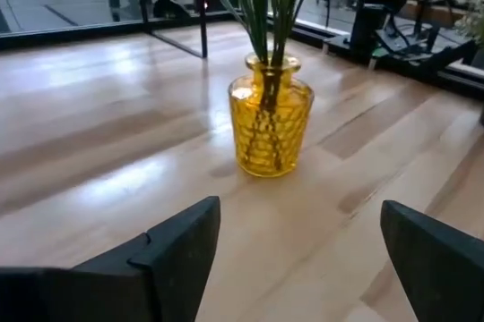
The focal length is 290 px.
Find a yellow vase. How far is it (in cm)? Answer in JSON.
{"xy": [270, 97], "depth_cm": 23.3}
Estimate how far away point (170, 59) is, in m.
0.49
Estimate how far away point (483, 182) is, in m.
0.30
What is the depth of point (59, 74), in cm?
41.0
